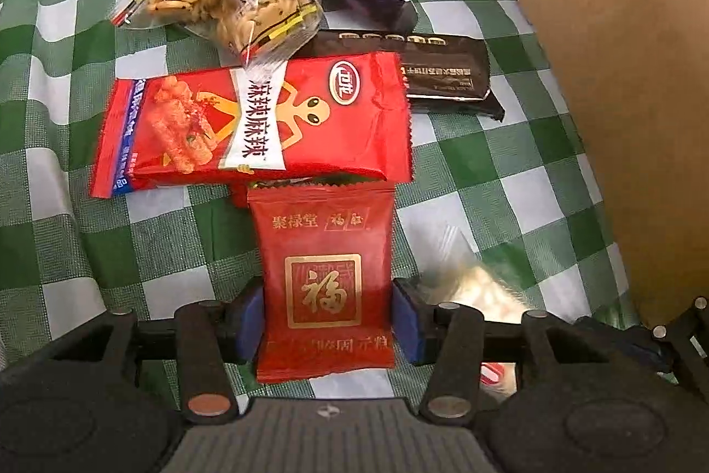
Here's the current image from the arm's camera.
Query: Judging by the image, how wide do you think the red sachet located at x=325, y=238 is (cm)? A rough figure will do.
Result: Approximately 5 cm.
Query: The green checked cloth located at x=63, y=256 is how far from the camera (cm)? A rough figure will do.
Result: About 14 cm.
